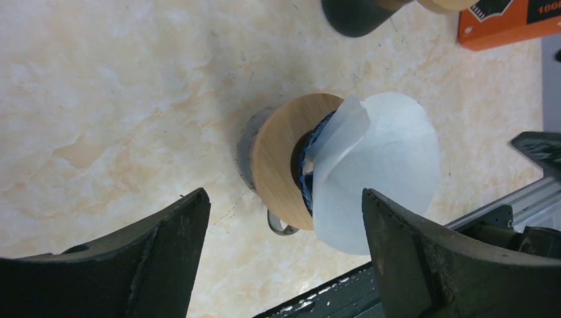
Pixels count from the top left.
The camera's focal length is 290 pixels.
Estimate the camera's range to the orange box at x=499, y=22.
(A) 69.7 cm
(B) 39.8 cm
(B)
What's the horizontal offset of the orange box from the tool tip in this view?
(A) right 30.2 cm
(B) left 30.2 cm
(A)
